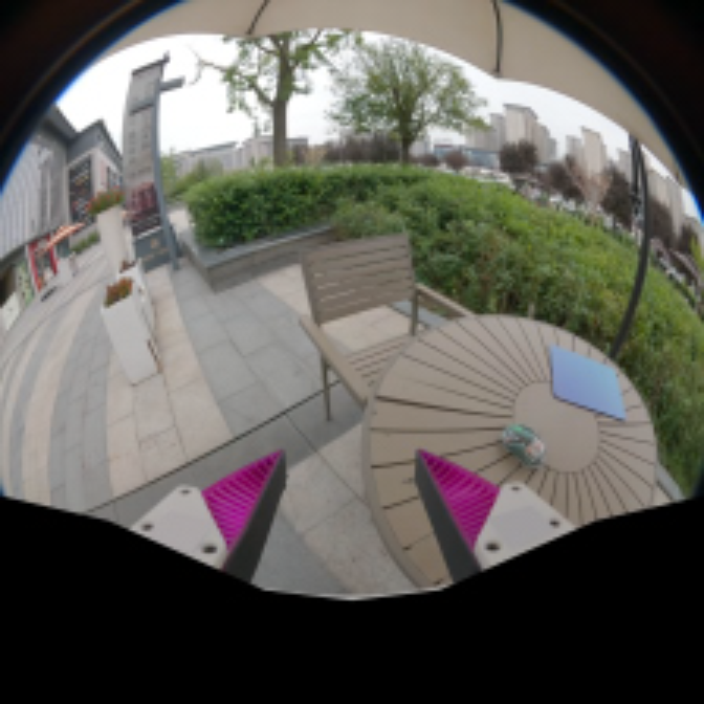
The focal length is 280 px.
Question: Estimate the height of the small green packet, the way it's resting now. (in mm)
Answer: 28 mm

